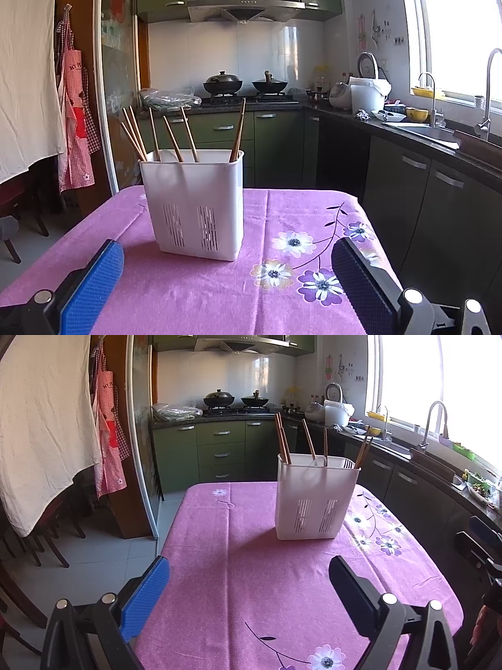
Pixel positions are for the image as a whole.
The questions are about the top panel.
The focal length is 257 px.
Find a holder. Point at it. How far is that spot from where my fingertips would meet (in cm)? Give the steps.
Where the fingertips would meet: pixel (226, 243), depth ≈ 12.9 cm
Holder: pixel (200, 206), depth ≈ 34.6 cm
Ahead = object depth − fingertip depth = 34.6 − 12.9 = 21.7 cm
Right of the fingertips ≈ -3.4 cm
Down from the fingertips ≈ 0.9 cm
Straight-line distance = √(ahead² + right² + down²) = √(21.7² + (-3.4)² + 0.9²) = 22.0 cm
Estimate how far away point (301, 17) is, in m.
2.04
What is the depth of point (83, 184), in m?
1.25
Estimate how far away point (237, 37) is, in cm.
214.9
